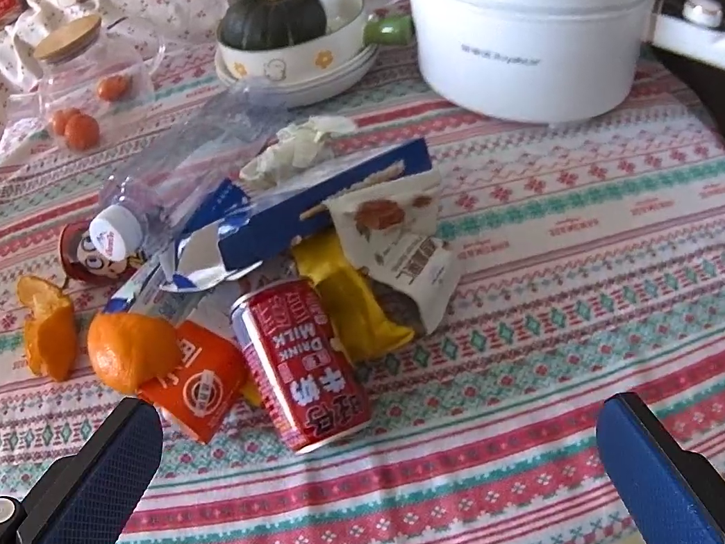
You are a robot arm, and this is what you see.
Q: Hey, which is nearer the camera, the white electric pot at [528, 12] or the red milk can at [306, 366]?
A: the red milk can
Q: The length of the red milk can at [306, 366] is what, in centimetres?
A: 8.4 cm
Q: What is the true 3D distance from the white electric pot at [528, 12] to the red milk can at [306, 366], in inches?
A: 11.6 in
